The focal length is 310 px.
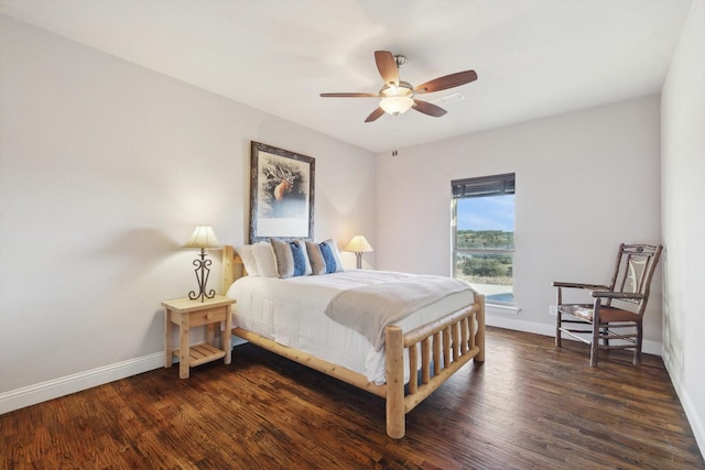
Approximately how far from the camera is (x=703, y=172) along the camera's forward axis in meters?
1.73

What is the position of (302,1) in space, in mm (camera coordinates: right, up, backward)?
(-309, 1439, -1928)

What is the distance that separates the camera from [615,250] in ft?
11.0

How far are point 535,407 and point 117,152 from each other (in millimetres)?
3731

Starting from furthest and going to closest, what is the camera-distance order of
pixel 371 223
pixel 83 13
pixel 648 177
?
pixel 371 223 > pixel 648 177 > pixel 83 13

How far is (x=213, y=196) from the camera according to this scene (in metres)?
3.20

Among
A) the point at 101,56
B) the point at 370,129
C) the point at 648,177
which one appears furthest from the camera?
the point at 370,129

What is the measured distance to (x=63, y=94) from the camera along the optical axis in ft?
7.64

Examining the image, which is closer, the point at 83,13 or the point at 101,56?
the point at 83,13

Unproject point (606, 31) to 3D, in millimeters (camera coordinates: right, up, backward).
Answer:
(1776, 1425, -2188)

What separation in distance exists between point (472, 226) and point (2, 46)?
4.82 m

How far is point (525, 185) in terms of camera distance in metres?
3.92

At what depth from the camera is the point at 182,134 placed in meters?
2.96

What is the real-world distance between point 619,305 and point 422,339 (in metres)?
2.67

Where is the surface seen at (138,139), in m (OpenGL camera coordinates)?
(-1.84, 0.82, -2.68)

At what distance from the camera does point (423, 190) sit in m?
4.82

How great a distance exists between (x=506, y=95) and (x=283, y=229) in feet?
9.31

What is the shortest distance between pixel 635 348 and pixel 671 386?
17.9 inches

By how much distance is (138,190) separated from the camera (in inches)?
106

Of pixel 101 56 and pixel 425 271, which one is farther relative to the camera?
pixel 425 271

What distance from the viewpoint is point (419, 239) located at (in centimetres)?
487

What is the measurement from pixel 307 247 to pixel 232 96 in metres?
1.77
